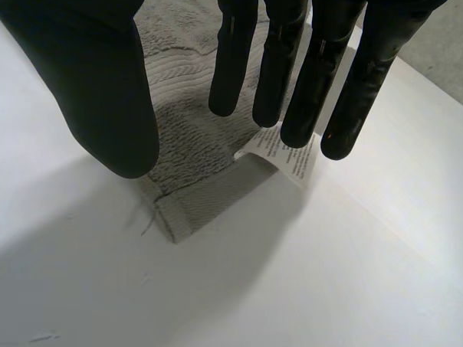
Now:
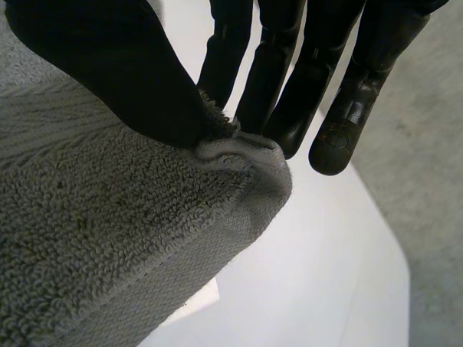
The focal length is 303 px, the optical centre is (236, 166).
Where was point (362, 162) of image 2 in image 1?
[446, 79]
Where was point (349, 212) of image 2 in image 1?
[454, 119]
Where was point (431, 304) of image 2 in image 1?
out of view
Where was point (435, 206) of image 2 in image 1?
out of view
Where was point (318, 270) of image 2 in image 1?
[454, 157]
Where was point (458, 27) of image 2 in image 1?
out of view
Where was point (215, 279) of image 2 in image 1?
[392, 157]
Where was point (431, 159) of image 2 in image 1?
out of view
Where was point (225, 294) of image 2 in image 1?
[403, 165]
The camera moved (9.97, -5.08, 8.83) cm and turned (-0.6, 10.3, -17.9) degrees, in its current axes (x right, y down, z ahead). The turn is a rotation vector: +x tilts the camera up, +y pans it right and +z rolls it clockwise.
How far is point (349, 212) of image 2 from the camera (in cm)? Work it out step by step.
Match in image 1: (454, 119)
Lens distortion: small
Without the rotation = (454, 119) rotated by (0.6, -10.3, 17.9) degrees = (385, 175)
Parallax in y = 175 - 212 = -37 px
Pixels from centre = 175 - 166 = 9 px
Depth = (focal length * move down - pixels from centre * move ahead) / parallax = (303 * (-5.08) - 9 * 8.83) / (-37) = (-1539.24 - 79.47) / (-37) = -1618.71 / (-37) = 43.7 cm
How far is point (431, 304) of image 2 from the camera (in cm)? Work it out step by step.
Match in image 1: out of view, so can't triangulate
Estimated depth ≈ 57.2 cm
